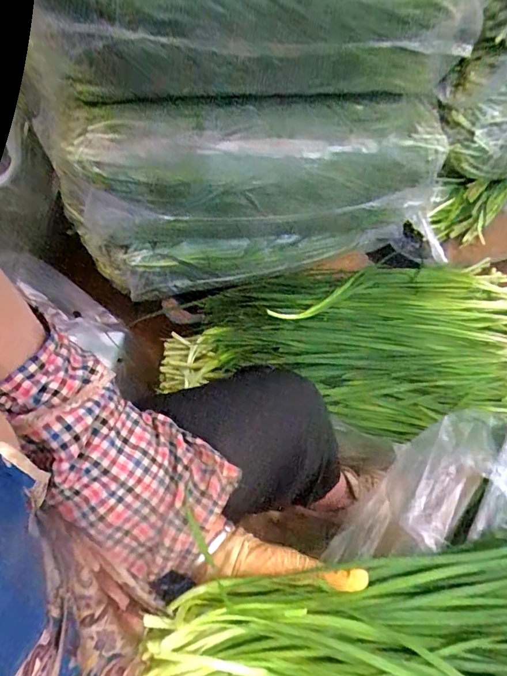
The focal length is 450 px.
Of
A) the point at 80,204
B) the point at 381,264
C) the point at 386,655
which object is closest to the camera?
the point at 386,655

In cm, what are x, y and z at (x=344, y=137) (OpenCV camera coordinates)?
(13.8, -30.5, 68.8)

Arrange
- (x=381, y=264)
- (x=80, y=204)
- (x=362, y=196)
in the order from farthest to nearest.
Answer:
(x=381, y=264) → (x=362, y=196) → (x=80, y=204)

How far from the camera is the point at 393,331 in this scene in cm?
73.5

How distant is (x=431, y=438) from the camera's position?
1.687ft

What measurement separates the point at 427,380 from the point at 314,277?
290 mm

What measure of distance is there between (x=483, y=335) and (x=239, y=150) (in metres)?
0.49

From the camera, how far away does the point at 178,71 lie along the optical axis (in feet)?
1.86

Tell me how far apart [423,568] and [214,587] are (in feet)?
0.60

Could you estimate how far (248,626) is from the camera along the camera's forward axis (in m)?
0.32

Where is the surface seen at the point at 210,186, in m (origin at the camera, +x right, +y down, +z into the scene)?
(-0.061, -0.212, 0.634)

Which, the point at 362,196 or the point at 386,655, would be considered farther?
the point at 362,196

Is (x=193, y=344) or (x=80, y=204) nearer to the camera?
(x=80, y=204)

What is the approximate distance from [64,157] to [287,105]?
0.31m

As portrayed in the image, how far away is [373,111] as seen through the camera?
0.65m

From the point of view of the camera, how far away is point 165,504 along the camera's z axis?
36.5 centimetres

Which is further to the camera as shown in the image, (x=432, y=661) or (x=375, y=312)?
(x=375, y=312)

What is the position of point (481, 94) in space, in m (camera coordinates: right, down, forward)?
(0.372, -0.398, 0.737)

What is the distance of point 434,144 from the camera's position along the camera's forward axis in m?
0.70

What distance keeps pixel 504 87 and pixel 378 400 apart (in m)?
0.52

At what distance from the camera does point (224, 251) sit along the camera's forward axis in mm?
760

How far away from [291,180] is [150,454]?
446 mm

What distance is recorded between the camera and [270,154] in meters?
0.64
